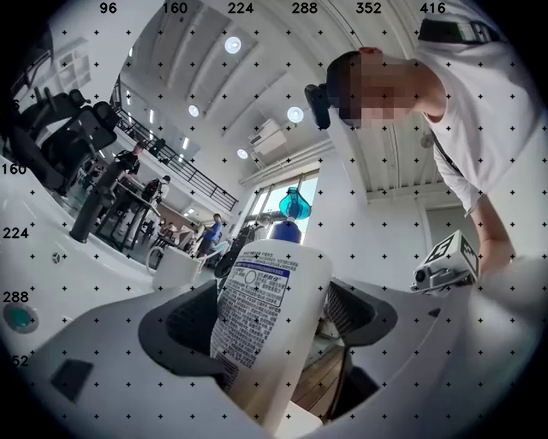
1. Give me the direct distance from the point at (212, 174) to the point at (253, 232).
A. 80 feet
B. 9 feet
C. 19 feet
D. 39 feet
C.
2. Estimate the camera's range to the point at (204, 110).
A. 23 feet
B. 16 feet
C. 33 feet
B.
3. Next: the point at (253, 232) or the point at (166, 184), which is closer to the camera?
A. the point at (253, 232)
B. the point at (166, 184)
A.
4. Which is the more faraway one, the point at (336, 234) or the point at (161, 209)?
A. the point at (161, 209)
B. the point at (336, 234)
A.
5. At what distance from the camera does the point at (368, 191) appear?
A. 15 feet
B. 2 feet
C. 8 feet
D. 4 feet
C.
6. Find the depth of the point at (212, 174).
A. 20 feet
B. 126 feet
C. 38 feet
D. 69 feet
A.
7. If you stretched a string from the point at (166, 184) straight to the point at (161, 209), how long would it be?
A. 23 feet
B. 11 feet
A.
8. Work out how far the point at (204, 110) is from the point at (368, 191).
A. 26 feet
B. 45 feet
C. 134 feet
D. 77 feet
A.
